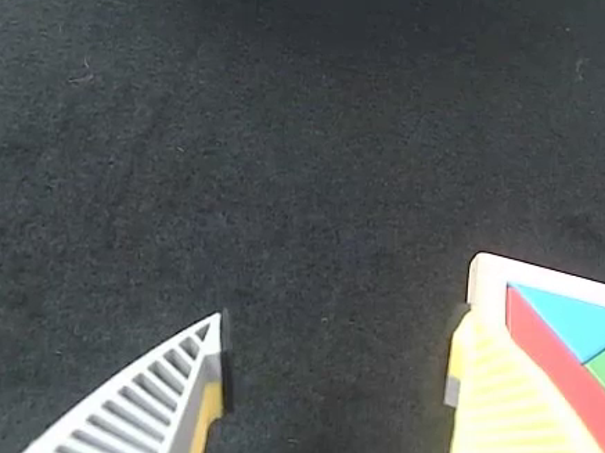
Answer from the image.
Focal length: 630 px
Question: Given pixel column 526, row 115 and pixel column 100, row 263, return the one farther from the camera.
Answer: Pixel column 526, row 115 sits farther back.

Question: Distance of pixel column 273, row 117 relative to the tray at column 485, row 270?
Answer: ~10.2 centimetres

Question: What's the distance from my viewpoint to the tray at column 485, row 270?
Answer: It's 22.3 centimetres away.

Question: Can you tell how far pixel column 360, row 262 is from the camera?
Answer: It's 22.4 centimetres away.

